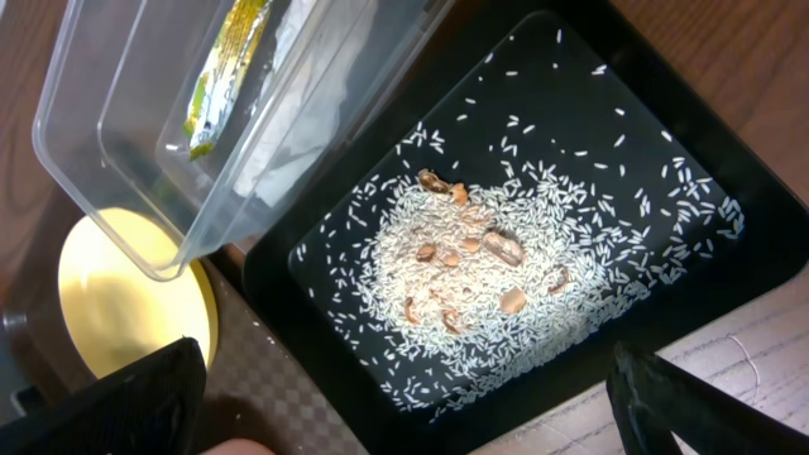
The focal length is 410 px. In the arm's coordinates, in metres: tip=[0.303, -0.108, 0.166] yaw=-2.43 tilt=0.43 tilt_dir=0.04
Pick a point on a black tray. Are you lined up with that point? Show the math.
Black tray: at (762, 259)
Where the gripper would land: (496, 240)
Error right in the image ≈ 0.130 m
Error up in the image ≈ 0.001 m
Image right, in the arm's axes = (cos(yaw), sin(yaw)) = (cos(-2.43), sin(-2.43)) = (-0.757, -0.653)
Image up, in the arm's axes = (-sin(yaw), cos(yaw)) = (0.653, -0.757)
Move = error right * image right + error up * image up = 0.130 * (-0.757, -0.653) + 0.001 * (0.653, -0.757) = (-0.098, -0.086) m
New position = tip + move = (0.303, -0.108) + (-0.098, -0.086) = (0.205, -0.194) m
Length of the move = sqrt((-0.098)^2 + (-0.086)^2) = 0.130 m
Lined up (within 0.02 m)? 0.130 >= 0.02, so no
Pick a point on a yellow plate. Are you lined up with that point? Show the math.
Yellow plate: at (130, 314)
Where the gripper would land: (496, 240)
Error right in the image ≈ -0.331 m
Error up in the image ≈ -0.094 m
Image right, in the arm's axes = (cos(yaw), sin(yaw)) = (cos(-2.43), sin(-2.43)) = (-0.757, -0.653)
Image up, in the arm's axes = (-sin(yaw), cos(yaw)) = (0.653, -0.757)
Move = error right * image right + error up * image up = -0.331 * (-0.757, -0.653) + (-0.094) * (0.653, -0.757) = (0.189, 0.287) m
New position = tip + move = (0.303, -0.108) + (0.189, 0.287) = (0.492, 0.179) m
Length of the move = sqrt(0.189^2 + 0.287^2) = 0.344 m
Lined up (within 0.02 m)? 0.344 >= 0.02, so no
